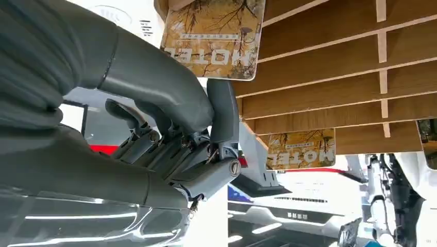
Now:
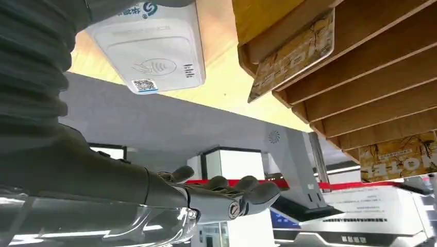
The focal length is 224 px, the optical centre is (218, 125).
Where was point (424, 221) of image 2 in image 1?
[359, 205]
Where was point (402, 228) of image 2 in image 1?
[338, 209]
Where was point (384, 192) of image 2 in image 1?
[330, 178]
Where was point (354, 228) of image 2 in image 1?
[299, 206]
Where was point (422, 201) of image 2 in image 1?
[359, 188]
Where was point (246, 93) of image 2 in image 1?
hidden
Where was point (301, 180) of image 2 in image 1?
[259, 160]
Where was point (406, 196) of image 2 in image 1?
[348, 183]
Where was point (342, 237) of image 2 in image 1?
[288, 213]
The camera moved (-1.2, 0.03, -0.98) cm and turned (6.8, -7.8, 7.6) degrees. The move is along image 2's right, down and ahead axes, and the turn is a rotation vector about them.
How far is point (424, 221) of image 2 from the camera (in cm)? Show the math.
Match in image 1: (359, 205)
Lens distortion: small
Corrected for the turn = (359, 205) rotated by (-6.8, 7.8, -7.6) degrees = (428, 222)
Disparity in x = 428 − 424 = 4 px, too small to triangulate
Estimated depth ≈ 543.7 cm
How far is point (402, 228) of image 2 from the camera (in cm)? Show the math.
Match in image 1: (338, 209)
Lens distortion: small
Corrected for the turn = (338, 209) rotated by (-6.8, 7.8, -7.6) degrees = (403, 229)
Disparity in x = 403 − 402 = 1 px, too small to triangulate
Estimated depth ≈ 571.4 cm
